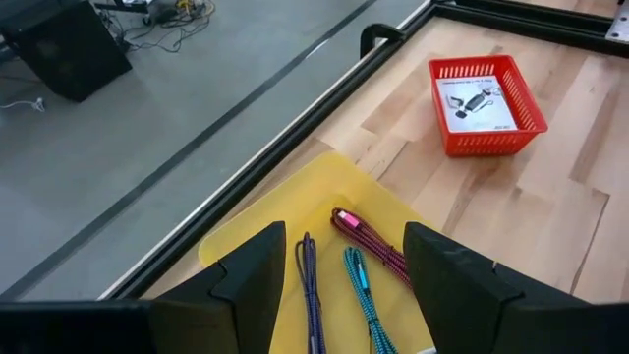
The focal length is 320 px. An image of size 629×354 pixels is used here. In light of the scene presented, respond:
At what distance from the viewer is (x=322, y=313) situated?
351mm

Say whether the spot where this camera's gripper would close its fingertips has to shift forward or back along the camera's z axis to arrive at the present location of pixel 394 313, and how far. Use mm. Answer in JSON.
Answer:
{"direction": "forward", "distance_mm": 232}

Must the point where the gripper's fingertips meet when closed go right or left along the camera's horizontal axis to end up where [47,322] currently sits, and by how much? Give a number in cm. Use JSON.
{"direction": "left", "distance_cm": 4.0}

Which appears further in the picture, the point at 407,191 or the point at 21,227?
the point at 21,227

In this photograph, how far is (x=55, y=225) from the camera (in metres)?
1.619

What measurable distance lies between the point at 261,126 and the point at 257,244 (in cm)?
184.0

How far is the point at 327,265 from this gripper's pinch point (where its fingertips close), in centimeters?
28.9

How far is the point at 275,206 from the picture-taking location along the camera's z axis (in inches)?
16.07

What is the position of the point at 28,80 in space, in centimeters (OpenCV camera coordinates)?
(-234.0, -81.4, 254.9)

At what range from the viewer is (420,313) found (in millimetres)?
338

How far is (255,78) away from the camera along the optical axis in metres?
2.188

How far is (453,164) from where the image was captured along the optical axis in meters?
0.421

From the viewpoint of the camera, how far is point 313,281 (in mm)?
365

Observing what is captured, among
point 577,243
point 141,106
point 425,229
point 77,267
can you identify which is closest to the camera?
point 425,229

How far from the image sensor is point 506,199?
391mm

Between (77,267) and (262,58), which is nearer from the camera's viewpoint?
(77,267)

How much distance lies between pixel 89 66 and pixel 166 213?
1.435 m

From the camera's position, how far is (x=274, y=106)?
77.31 inches

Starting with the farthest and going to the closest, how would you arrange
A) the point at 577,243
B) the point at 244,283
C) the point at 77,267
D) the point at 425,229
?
the point at 77,267 → the point at 577,243 → the point at 425,229 → the point at 244,283

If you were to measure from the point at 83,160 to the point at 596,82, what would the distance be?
7.626ft

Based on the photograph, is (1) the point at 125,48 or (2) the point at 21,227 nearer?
(2) the point at 21,227

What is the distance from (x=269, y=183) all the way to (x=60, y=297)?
148.3 centimetres

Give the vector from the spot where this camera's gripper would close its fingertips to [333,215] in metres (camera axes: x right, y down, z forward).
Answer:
(0.011, 0.025, 0.291)

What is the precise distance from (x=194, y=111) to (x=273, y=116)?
555 mm

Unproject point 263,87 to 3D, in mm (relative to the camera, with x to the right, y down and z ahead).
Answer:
(-355, -624, 2118)

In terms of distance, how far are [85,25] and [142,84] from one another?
476 mm

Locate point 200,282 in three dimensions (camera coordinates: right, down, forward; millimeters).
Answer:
(-24, 21, 65)
